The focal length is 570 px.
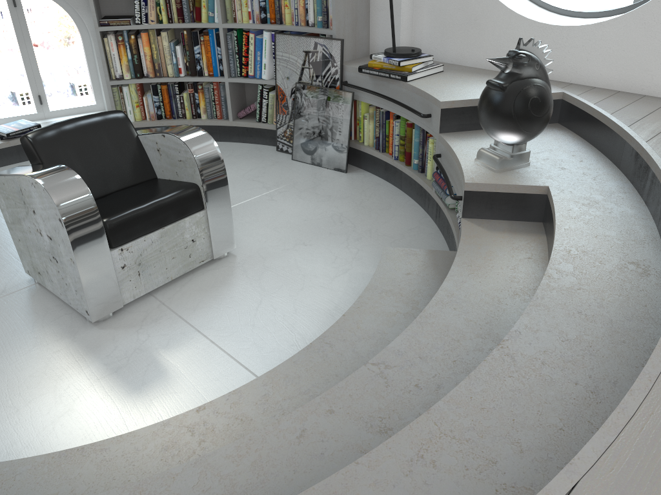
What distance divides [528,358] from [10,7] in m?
4.48

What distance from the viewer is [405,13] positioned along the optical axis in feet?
12.4

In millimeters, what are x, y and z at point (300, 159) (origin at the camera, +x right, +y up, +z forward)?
(-218, 515, 4154)

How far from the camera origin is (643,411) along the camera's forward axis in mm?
1080

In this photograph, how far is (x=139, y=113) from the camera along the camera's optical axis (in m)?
4.54

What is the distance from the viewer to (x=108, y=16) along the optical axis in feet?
14.1

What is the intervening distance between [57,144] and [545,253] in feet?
7.28

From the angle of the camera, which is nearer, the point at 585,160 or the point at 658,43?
the point at 585,160

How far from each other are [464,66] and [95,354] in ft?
9.04

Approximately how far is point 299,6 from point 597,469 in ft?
11.8

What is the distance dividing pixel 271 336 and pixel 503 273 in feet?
3.19

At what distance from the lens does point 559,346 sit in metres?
1.51

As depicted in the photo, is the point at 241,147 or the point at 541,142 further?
the point at 241,147

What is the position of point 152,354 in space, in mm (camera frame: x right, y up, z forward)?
(-723, -505, 2317)

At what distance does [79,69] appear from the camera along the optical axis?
28131 mm

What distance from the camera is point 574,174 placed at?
99.4 inches

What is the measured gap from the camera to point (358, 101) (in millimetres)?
3888

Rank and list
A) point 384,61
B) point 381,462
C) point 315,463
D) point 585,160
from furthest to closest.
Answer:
point 384,61
point 585,160
point 315,463
point 381,462

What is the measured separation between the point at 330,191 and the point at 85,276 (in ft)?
5.65

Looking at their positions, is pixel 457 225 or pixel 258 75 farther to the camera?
pixel 258 75

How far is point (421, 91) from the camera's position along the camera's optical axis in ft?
10.5

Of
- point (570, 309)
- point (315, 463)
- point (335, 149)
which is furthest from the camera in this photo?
point (335, 149)

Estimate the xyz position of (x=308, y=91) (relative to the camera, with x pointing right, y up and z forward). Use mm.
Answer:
(-150, 960, 3961)
